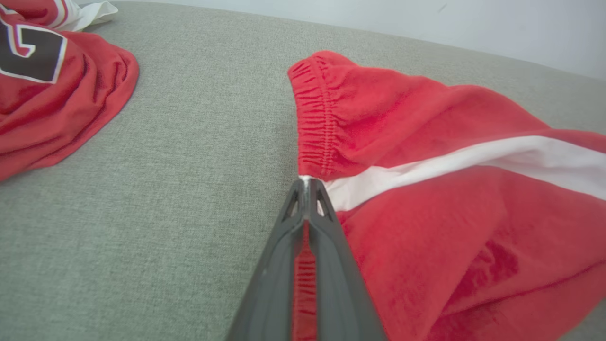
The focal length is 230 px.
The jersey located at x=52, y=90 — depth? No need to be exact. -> 6 inches
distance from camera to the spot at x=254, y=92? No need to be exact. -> 8 inches
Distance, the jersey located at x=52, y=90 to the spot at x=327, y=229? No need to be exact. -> 9 inches
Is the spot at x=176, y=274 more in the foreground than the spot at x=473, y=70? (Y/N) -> Y
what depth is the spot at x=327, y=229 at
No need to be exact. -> 3 inches
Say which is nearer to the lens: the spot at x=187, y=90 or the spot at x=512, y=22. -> the spot at x=187, y=90
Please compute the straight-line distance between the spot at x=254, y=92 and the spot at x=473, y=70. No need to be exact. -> 10 inches
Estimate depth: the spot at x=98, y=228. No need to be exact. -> 5 inches
